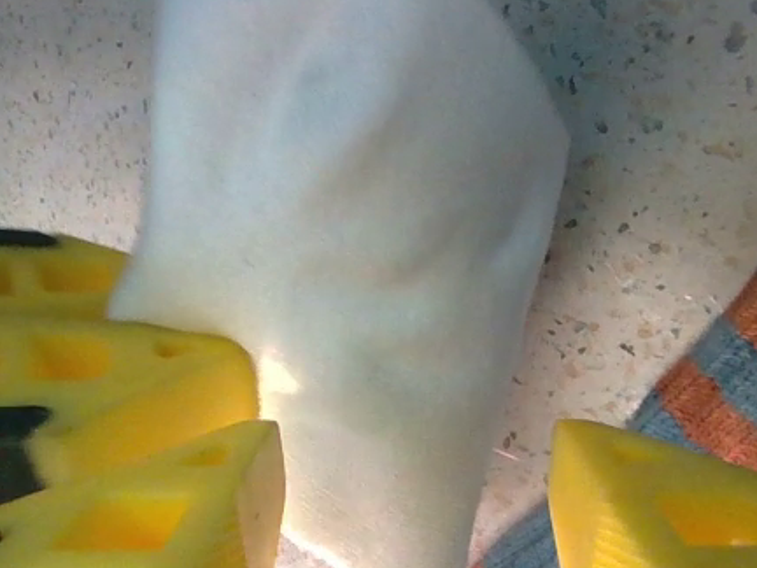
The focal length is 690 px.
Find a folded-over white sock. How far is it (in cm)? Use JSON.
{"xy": [358, 158], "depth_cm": 9.6}
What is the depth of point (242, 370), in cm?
10.7
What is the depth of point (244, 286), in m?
0.103
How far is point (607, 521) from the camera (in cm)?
6.8
